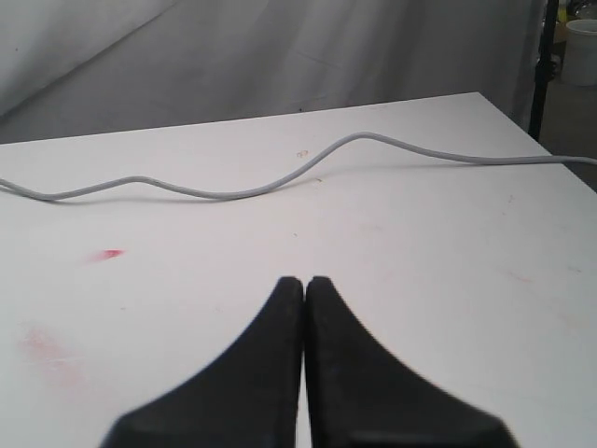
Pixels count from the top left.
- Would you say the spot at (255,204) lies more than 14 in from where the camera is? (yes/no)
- yes
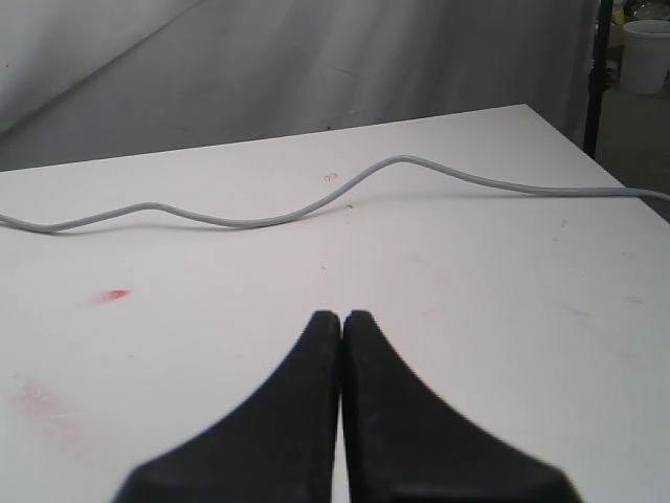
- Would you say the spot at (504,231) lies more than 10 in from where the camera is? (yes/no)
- yes
